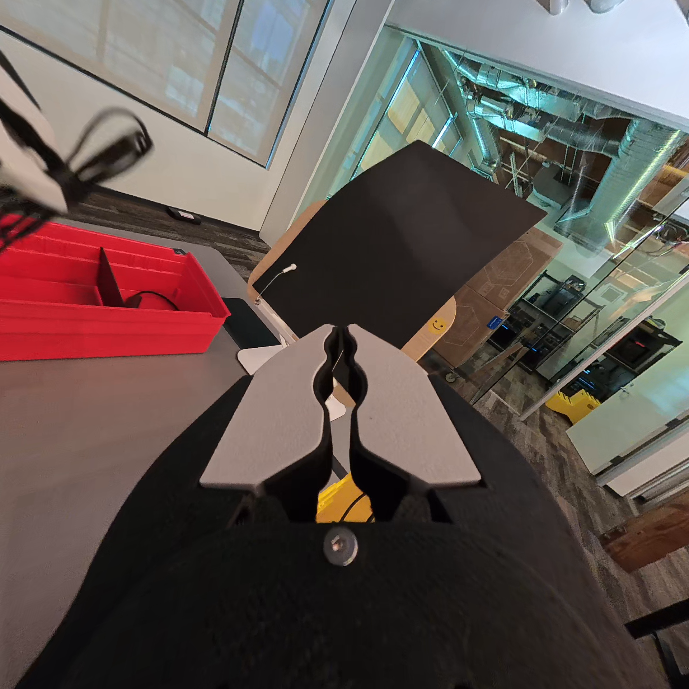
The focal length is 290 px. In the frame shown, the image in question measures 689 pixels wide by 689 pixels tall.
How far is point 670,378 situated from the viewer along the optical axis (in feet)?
10.576

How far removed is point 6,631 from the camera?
0.715 ft

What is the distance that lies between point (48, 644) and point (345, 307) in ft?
1.453

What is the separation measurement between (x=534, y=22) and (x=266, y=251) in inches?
115.67

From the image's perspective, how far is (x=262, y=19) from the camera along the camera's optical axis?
7.917 feet

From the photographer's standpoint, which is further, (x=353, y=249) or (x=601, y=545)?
(x=601, y=545)

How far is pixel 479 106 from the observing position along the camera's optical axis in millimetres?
3648

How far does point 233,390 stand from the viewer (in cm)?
9.0

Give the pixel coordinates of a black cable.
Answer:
[149, 300]

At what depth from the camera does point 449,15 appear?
2.401 metres

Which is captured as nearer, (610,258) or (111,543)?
(111,543)

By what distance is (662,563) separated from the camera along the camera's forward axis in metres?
2.461

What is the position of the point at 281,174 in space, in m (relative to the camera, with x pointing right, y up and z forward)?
(-0.738, 1.979, 3.366)

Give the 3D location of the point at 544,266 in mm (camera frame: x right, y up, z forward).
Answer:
(1763, 686, 2552)

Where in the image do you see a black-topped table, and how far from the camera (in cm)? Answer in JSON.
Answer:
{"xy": [402, 238], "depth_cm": 47.5}

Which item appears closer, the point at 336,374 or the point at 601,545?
the point at 336,374

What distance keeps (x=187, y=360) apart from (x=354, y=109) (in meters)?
3.738

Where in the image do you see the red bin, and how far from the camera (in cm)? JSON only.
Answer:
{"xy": [112, 335], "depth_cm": 40.7}

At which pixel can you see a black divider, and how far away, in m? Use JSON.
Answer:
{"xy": [110, 279], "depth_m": 0.468}

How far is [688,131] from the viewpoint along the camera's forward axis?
5.919 feet

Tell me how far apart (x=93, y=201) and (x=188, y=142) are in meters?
0.954
